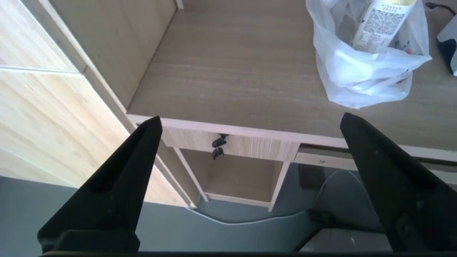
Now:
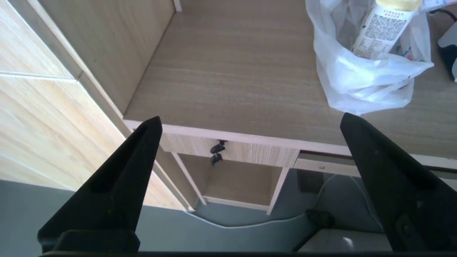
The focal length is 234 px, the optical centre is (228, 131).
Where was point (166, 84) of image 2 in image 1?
[168, 80]
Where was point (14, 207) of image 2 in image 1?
[19, 204]
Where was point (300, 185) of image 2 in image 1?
[301, 181]
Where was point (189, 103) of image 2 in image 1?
[191, 98]
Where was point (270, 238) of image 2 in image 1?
[272, 234]
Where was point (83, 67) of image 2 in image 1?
[88, 62]
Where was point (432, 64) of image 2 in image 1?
[430, 58]
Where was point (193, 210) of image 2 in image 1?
[195, 206]
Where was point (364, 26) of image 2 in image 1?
[363, 21]
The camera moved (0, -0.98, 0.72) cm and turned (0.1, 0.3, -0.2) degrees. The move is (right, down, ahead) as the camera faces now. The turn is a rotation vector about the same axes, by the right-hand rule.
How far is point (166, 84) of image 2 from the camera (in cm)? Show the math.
Same point in image 1: (168, 80)
Lens distortion: small
Without the rotation = (168, 80) rotated by (-0.1, -0.3, 0.2) degrees = (167, 80)
Disparity in y = 80 - 84 = -4 px, too small to triangulate
Depth ≈ 42.9 cm
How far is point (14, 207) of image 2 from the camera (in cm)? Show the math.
Same point in image 1: (19, 204)
Lens distortion: small
Without the rotation = (19, 204) rotated by (-0.1, -0.3, 0.2) degrees = (16, 204)
Disparity in y = 204 - 207 = -3 px, too small to triangulate
Depth ≈ 103.3 cm
